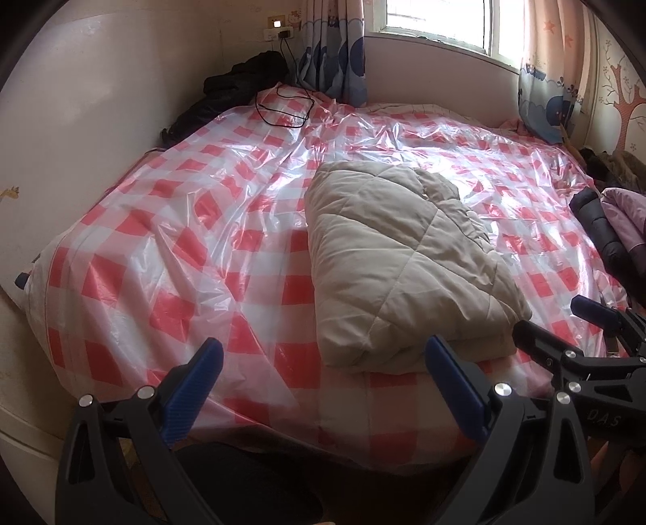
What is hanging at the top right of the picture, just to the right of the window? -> It is a light-coloured curtain with a printed pattern.
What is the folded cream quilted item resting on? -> It is resting on a bed covered with a shiny red and white checked sheet.
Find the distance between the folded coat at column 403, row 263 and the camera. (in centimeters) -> About 22.9 centimeters.
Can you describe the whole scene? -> A bed by a window is covered with a shiny red and white checked sheet, and a folded cream quilted item lies on top of it. Dark clothing or fabric sits at the back left and along the right side, and patterned curtains hang by the window. Black gripper arms with blue pads reach in from the bottom of the view.
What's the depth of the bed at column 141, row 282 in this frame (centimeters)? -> About 26.0 centimeters.
